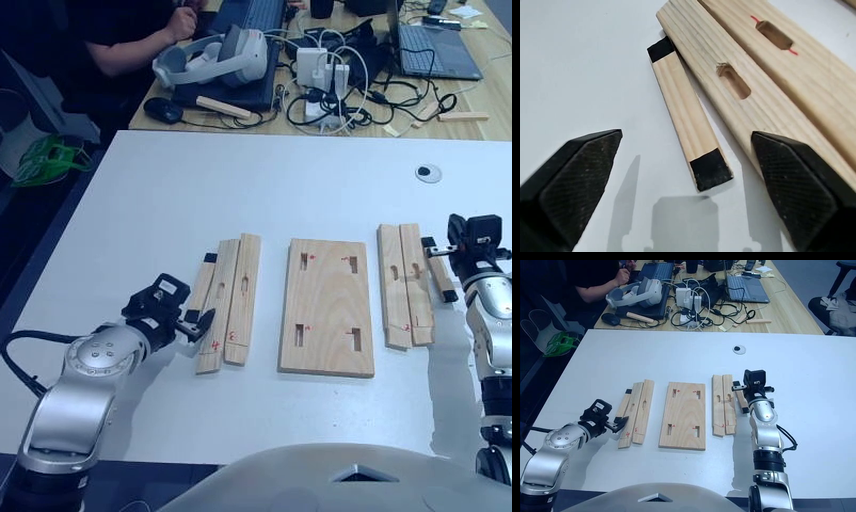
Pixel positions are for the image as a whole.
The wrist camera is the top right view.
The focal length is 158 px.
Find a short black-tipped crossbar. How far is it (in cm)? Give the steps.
Pixel: (687, 121)
Endpoints: (671, 119), (702, 107)
Size in the image = sqrt((702 - 671)^2 + (119 - 107)^2) = 33 px
Actual size: about 2.6 cm
Depth = focal length * actual size / size in the image = 158 * 2.6 / 33 = 12.4 cm
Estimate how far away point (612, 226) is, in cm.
12.0
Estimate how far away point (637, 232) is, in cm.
11.4
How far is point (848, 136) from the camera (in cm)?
8.8
